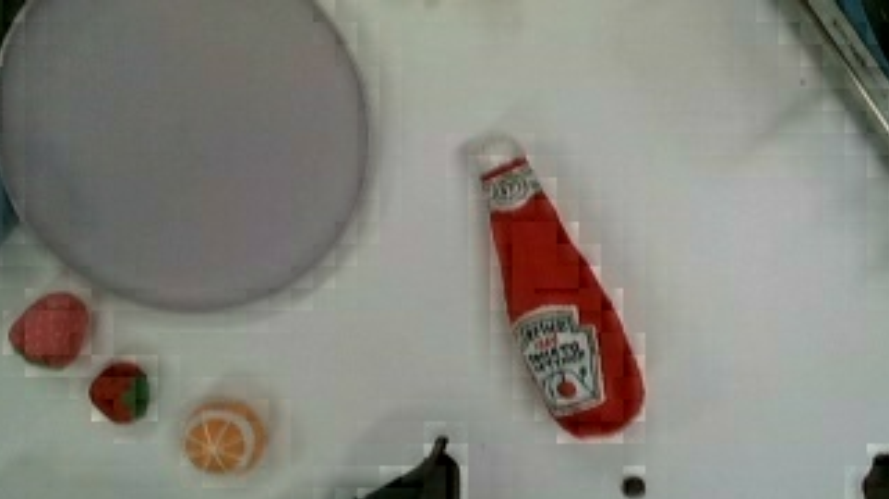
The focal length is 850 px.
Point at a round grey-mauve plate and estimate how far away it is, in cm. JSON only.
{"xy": [184, 117], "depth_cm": 54.2}
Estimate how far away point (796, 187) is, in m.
0.593
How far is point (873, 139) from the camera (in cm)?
58.9
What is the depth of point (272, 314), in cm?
59.3
